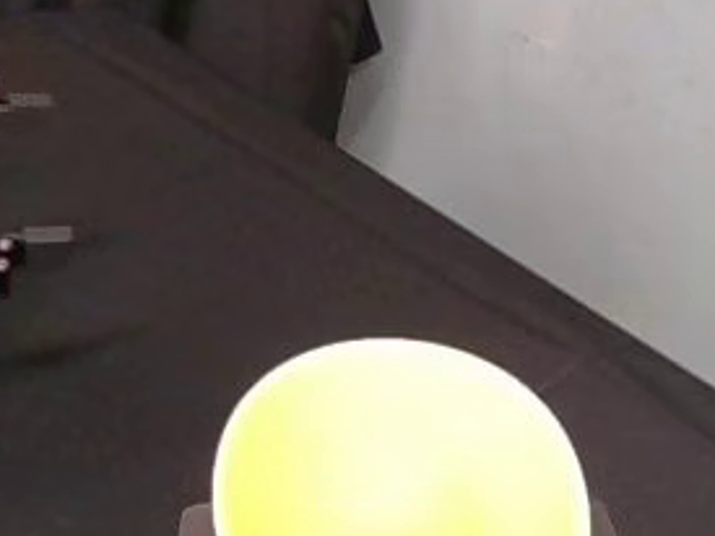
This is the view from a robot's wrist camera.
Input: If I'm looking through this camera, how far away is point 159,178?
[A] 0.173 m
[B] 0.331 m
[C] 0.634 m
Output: [C] 0.634 m
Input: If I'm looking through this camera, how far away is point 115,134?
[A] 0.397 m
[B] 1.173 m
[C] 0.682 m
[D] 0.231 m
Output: [C] 0.682 m
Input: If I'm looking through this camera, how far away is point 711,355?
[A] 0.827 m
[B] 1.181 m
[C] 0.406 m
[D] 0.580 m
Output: [A] 0.827 m
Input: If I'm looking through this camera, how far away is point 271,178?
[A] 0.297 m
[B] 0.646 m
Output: [B] 0.646 m
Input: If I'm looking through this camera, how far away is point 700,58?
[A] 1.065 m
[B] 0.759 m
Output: [B] 0.759 m
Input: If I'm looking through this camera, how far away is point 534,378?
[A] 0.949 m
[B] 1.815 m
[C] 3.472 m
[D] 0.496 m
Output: [D] 0.496 m
